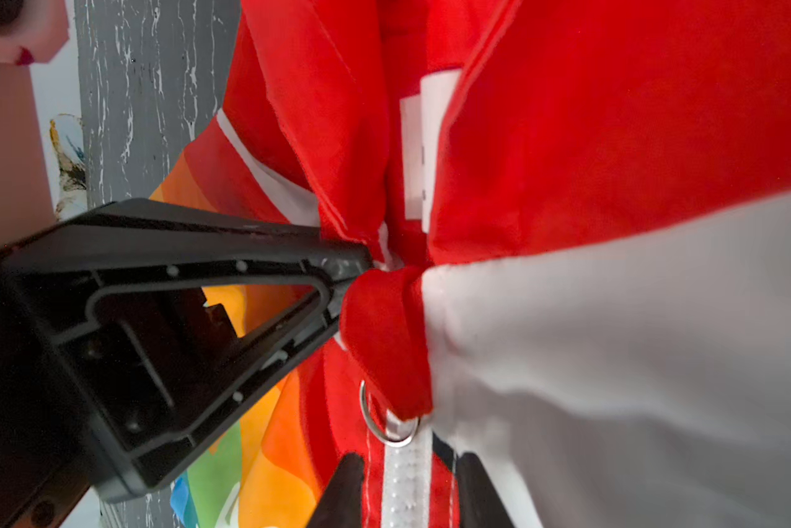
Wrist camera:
How distant is the zip at (403, 517) from the gripper fingertips?
About 1.2 centimeters from the zip at (403, 517).
